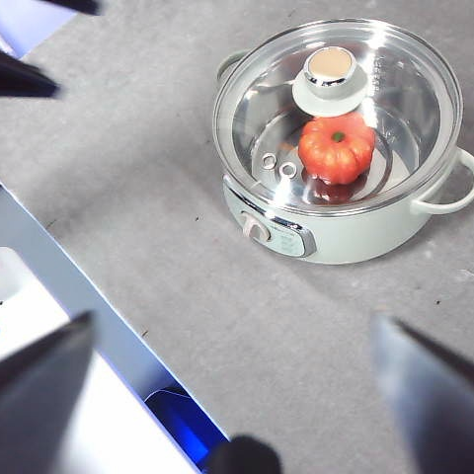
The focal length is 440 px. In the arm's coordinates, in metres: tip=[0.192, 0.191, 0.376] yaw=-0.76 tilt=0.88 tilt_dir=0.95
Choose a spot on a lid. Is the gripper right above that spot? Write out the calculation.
Lid: at (339, 113)
Spot straight below the gripper: (288, 434)
Gap right in the picture ≈ 0.065 m
Gap up in the picture ≈ 0.257 m
Picture right, in the arm's axes = (cos(yaw), sin(yaw)) = (cos(-0.76), sin(-0.76)) = (0.725, -0.689)
Picture up, in the arm's axes = (-sin(yaw), cos(yaw)) = (0.689, 0.725)
Move = gap right × picture right + gap up × picture up = 0.065 × (0.725, -0.689) + 0.257 × (0.689, 0.725) = (0.224, 0.142) m
Target = tip + move = (0.192, 0.191) + (0.224, 0.142) = (0.416, 0.333) m
Distance to move = √(0.224² + 0.142²) = 0.265 m
Lined up (within 0.02 m)? 0.265 ≥ 0.02, so no
